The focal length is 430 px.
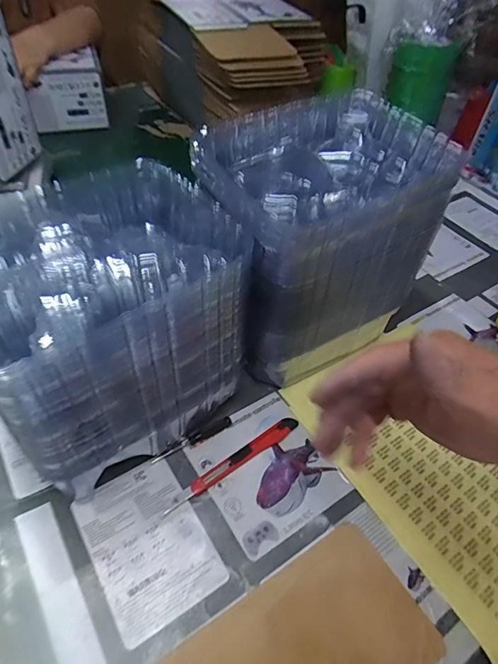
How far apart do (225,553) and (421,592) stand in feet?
0.538

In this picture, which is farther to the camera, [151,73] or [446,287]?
[151,73]

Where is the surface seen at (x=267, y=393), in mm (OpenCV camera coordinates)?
(21, 69, 481)

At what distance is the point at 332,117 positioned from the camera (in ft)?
1.464

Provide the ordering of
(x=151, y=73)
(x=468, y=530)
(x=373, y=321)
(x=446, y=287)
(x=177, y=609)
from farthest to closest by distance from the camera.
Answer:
(x=151, y=73)
(x=446, y=287)
(x=373, y=321)
(x=468, y=530)
(x=177, y=609)

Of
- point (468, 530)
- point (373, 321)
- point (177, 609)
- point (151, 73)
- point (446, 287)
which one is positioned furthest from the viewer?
point (151, 73)

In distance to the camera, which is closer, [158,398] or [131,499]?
[158,398]

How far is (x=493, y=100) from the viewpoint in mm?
772

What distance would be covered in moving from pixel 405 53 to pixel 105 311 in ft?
2.366

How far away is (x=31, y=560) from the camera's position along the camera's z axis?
0.348 metres

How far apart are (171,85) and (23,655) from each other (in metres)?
0.976

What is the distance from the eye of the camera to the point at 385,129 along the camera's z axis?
432mm

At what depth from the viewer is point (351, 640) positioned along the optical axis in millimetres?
324

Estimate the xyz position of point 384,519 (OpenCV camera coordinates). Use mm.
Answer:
(123, 169, 388)

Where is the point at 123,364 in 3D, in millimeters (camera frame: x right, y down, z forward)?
(-85, 22, 290)

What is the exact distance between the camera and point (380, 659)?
0.320 m

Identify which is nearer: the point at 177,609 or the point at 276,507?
the point at 177,609

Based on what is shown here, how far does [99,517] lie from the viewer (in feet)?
1.239

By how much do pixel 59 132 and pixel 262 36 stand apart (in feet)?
1.434

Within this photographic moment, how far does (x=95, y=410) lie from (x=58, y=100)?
30.23 inches

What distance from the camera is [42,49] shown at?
0.828 m

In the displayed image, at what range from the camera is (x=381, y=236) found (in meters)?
0.362

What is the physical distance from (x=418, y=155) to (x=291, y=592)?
16.09 inches
